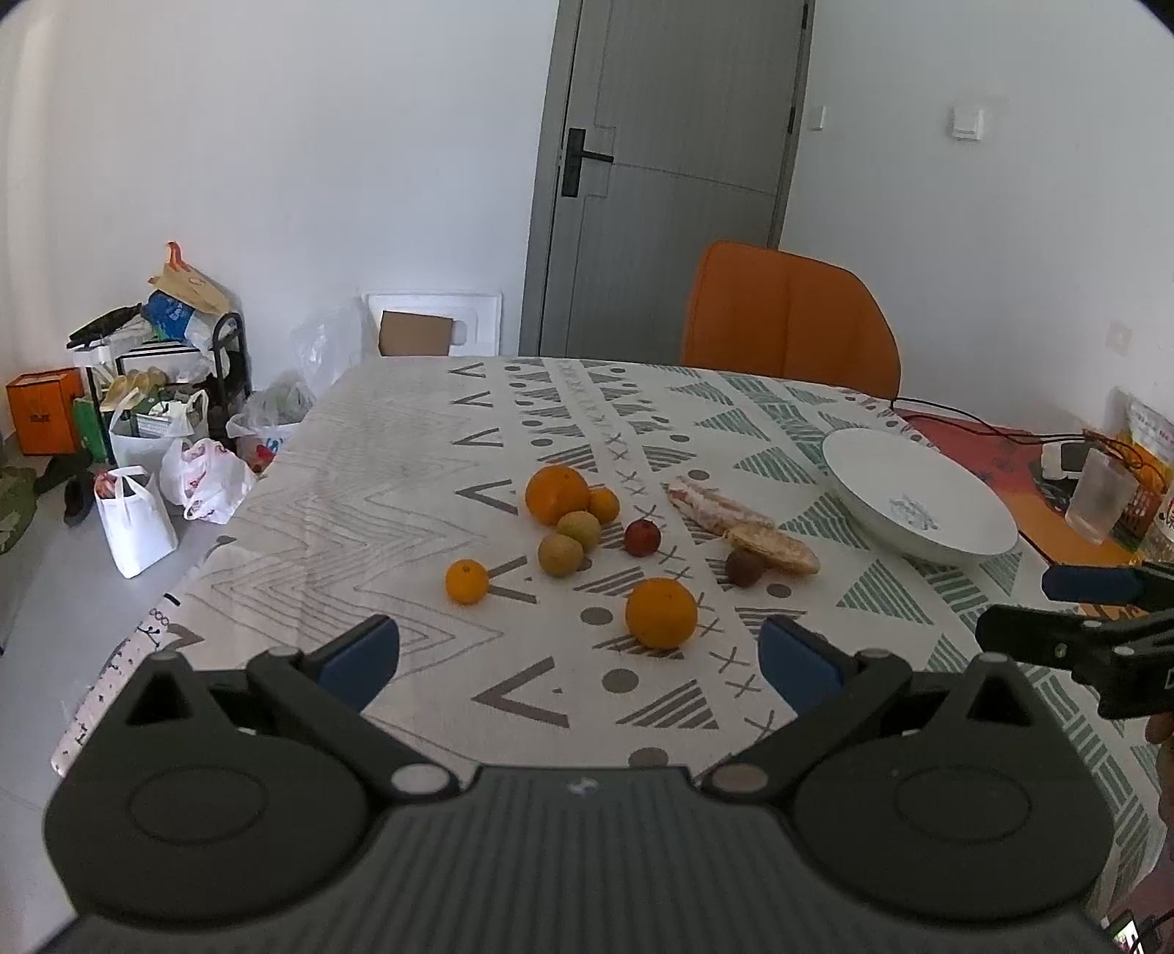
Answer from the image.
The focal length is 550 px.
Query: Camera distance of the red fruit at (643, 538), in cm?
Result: 35.1 centimeters
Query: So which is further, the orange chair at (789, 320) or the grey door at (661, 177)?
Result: The grey door
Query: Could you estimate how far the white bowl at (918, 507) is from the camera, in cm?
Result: 45.0 centimeters
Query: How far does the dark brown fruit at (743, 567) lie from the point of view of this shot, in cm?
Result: 33.5 centimeters
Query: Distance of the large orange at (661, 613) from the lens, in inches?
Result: 10.9 inches
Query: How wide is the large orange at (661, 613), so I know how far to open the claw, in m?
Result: 0.041 meters
